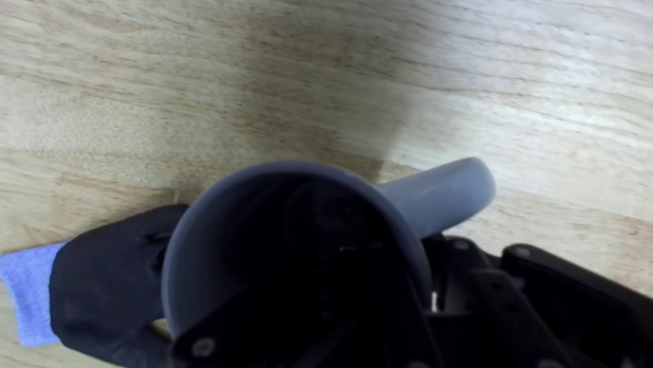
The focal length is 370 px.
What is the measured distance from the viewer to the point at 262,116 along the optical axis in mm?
247

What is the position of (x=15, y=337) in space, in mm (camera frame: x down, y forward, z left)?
(115, 286, 239)

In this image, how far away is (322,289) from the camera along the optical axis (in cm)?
11.6

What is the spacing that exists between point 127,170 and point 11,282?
0.121 meters

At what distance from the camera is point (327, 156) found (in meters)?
0.248

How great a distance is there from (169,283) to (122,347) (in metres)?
0.173

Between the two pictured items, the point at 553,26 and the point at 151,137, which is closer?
the point at 553,26

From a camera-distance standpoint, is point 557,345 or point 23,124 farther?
point 23,124

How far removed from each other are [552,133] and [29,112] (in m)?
0.348

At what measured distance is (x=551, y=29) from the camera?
0.745 feet

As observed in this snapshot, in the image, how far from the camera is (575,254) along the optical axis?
245mm

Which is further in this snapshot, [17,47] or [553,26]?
[17,47]

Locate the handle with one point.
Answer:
(449, 191)

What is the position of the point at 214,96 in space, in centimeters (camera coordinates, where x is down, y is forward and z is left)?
(-5.9, 24.8, 7.6)

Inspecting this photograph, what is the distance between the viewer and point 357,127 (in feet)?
0.799

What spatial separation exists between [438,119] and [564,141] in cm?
7.9

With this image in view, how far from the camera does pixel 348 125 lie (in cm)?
24.4

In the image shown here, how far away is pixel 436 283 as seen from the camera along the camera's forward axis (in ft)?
0.455
